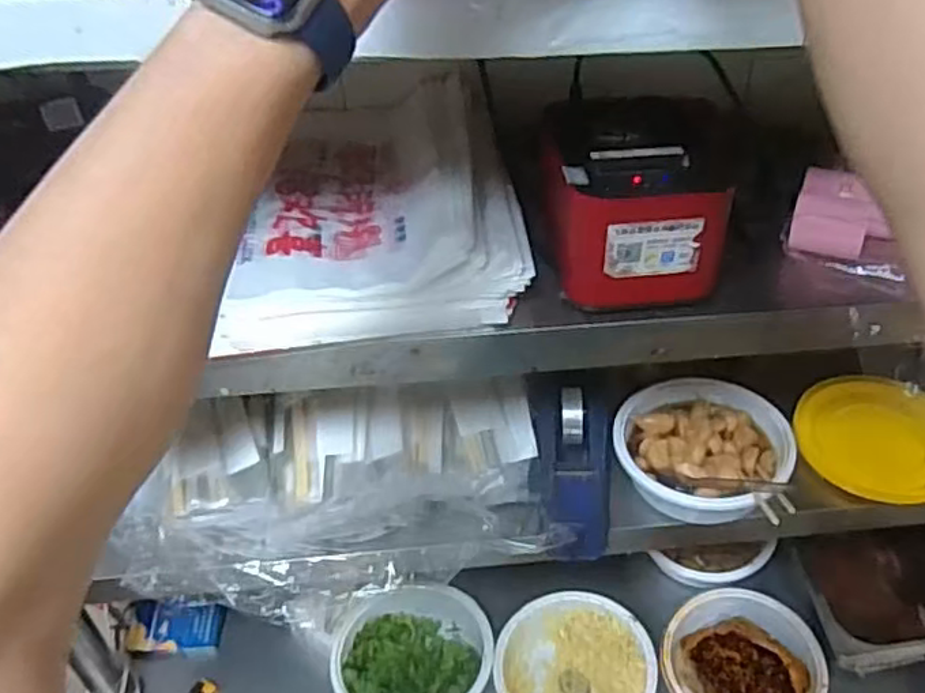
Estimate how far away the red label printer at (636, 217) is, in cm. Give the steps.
Edge pixels: (636, 98), (636, 310)
Real size ≈ 16.9 cm
Size in the image = 310 - 98 = 212 px
Focal length ≈ 800 px
Depth = focal length * real size / size in the image = 800 * 16.9 / 212 = 63.8 cm
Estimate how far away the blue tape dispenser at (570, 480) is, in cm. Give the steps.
Edge pixels: (566, 376), (585, 561)
Real size ≈ 17.6 cm
Size in the image = sqrt((585 - 566)^2 + (561 - 376)^2) = 186 px
Depth = focal length * real size / size in the image = 800 * 17.6 / 186 = 75.7 cm
